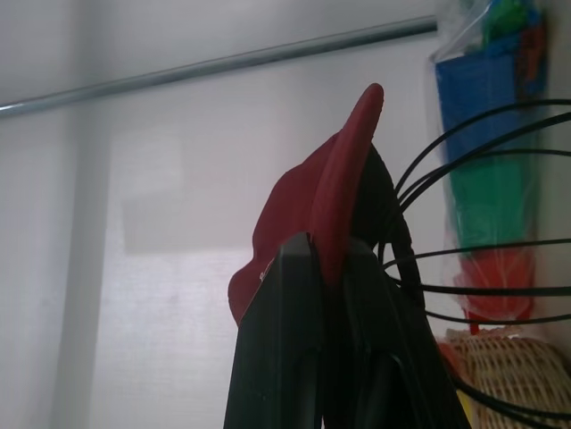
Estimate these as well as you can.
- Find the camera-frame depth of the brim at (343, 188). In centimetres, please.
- 7.9 cm
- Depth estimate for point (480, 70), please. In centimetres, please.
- 39.5 cm
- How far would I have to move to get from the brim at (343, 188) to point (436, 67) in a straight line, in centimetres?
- 40.6 cm
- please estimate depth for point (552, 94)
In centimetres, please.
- 37.6 cm
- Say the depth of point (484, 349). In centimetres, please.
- 42.2 cm
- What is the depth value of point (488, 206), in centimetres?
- 44.9 cm
